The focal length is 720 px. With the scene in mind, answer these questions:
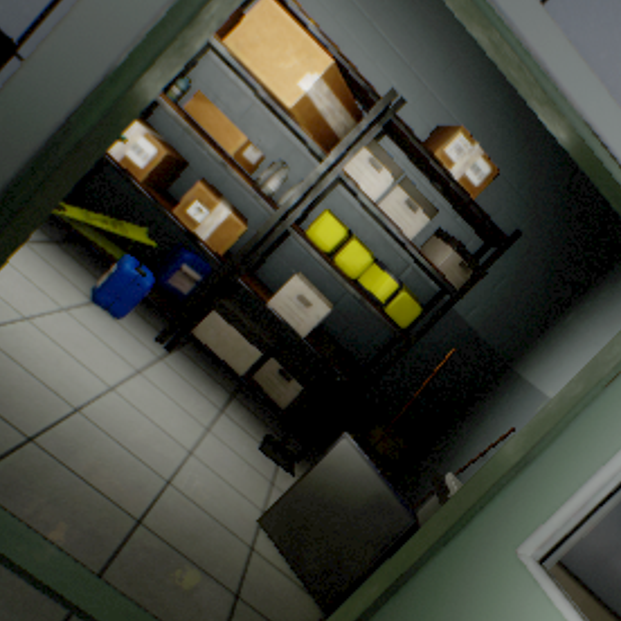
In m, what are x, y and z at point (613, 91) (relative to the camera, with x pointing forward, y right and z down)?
(2.05, 0.86, -0.61)

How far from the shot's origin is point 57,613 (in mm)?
2222

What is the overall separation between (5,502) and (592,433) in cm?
190

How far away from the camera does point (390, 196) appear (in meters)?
5.31

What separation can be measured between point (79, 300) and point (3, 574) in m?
2.74

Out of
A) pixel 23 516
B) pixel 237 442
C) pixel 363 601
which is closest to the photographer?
pixel 363 601

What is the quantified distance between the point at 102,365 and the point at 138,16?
2.42 meters

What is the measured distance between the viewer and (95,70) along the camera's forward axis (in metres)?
2.11

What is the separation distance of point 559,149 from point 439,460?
8.54 feet

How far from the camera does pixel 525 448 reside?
7.14 feet

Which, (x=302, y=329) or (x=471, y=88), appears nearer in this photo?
(x=302, y=329)

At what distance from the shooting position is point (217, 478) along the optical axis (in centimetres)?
396

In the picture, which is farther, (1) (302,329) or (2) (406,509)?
(1) (302,329)

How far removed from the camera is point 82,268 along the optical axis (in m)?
5.40

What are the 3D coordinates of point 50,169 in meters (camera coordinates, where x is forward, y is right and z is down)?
(2.16, -0.63, -0.33)

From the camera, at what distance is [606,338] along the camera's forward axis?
4.56 meters

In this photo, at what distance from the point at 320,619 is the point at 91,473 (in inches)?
48.5

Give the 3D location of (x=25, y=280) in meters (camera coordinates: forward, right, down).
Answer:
(4.44, -1.47, -0.10)

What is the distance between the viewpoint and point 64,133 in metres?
2.15

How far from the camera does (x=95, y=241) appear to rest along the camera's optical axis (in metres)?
5.20

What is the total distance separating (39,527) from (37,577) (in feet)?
0.97

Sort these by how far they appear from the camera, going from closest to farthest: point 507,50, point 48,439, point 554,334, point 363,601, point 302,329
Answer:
point 507,50, point 363,601, point 48,439, point 302,329, point 554,334

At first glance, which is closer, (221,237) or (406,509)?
(406,509)
